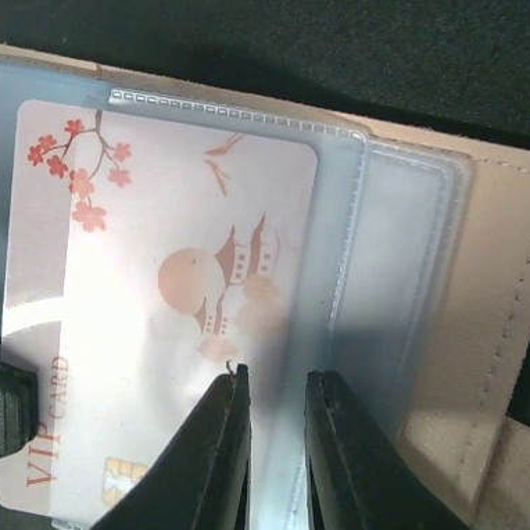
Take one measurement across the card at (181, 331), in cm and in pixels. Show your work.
True size: about 5.7 cm
Edge pixels: (4, 304), (287, 348)
Size in pixels = sqrt((287 - 4)^2 + (348 - 304)^2) = 286 px
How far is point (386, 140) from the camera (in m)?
0.089
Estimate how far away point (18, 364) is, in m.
0.108
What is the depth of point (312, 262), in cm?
9.4
